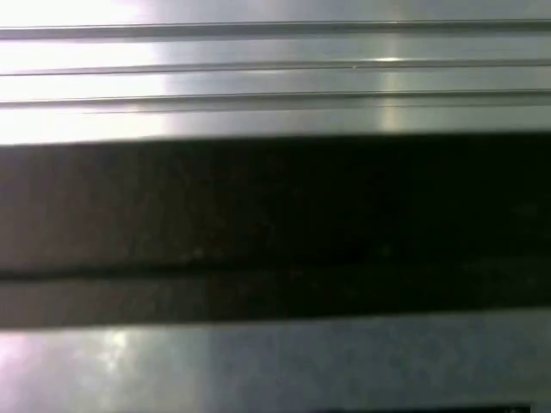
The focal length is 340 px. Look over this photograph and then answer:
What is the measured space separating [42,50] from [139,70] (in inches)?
2.10

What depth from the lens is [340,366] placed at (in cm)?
17.6

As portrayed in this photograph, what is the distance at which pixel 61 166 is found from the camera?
0.608 ft

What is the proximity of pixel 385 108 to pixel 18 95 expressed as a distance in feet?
0.67

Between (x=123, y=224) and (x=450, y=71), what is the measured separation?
202mm

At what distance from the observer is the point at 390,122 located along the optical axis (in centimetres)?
19.4

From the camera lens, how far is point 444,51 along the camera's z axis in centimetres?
19.2

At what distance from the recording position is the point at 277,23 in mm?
188

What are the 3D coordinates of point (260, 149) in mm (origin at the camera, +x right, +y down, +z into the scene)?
(-8, -34, 190)

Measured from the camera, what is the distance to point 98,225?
0.18m

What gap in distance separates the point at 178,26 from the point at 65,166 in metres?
0.10

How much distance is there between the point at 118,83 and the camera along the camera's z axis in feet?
0.62

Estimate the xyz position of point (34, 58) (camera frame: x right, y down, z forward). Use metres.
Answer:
(-0.131, -0.084, 0.185)

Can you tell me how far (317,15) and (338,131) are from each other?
0.07 meters

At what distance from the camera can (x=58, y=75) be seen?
0.612 feet

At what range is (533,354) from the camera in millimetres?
180

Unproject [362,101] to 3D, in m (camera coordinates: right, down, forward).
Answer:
(0.051, -0.063, 0.196)

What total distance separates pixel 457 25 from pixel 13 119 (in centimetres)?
25.5
